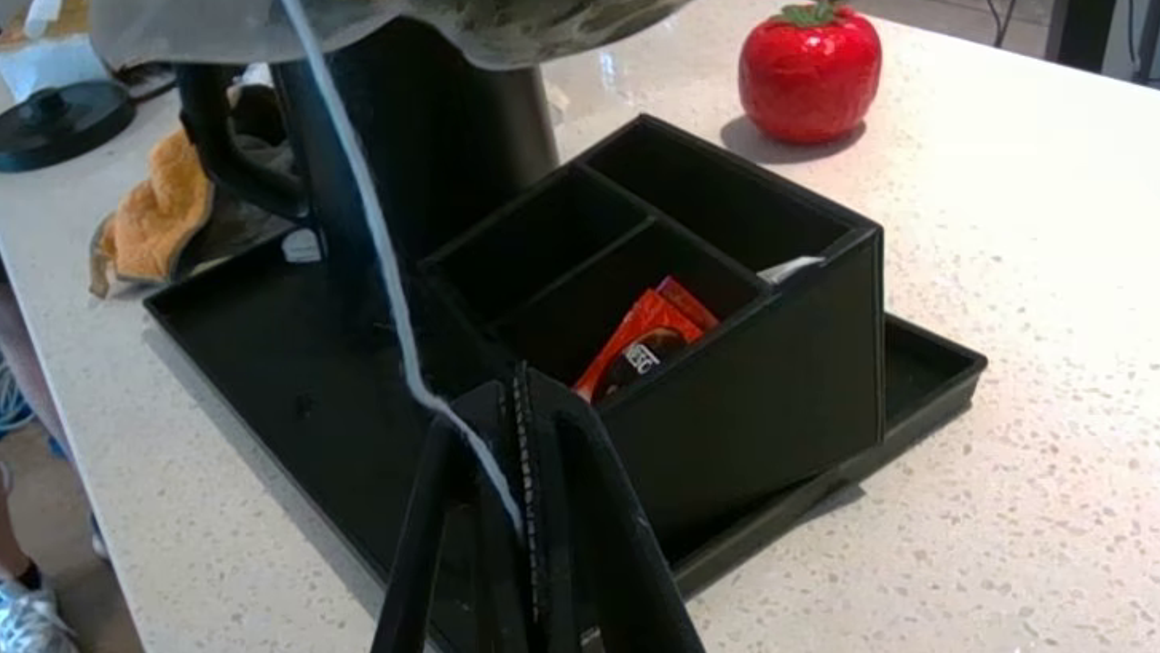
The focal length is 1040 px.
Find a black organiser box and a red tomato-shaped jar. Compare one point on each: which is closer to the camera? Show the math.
Black organiser box: pixel (753, 411), depth ≈ 34.2 cm
Red tomato-shaped jar: pixel (811, 59), depth ≈ 55.5 cm
Compare the depths: 34.2 < 55.5
Closer to the camera: black organiser box
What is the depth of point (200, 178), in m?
0.678
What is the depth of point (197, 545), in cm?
46.1
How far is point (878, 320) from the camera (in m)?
0.343
